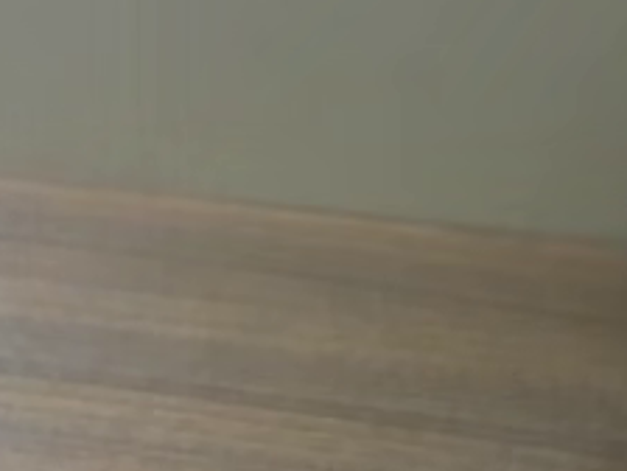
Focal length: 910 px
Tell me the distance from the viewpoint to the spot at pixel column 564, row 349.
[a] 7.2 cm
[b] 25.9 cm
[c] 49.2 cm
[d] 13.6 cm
c

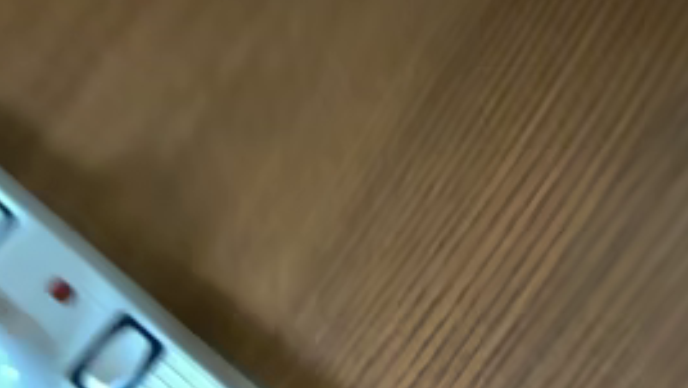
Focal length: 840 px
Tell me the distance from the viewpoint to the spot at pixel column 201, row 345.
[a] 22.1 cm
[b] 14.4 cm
a

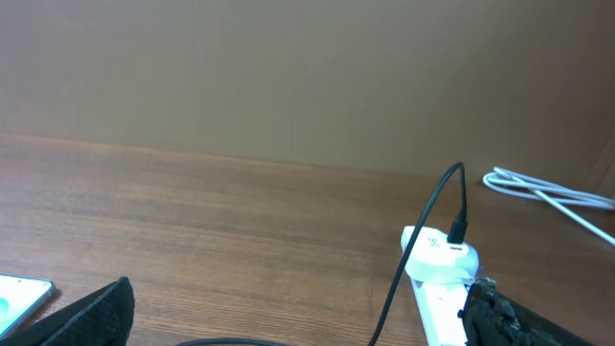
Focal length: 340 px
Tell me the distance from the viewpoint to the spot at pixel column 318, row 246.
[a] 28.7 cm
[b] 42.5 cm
b

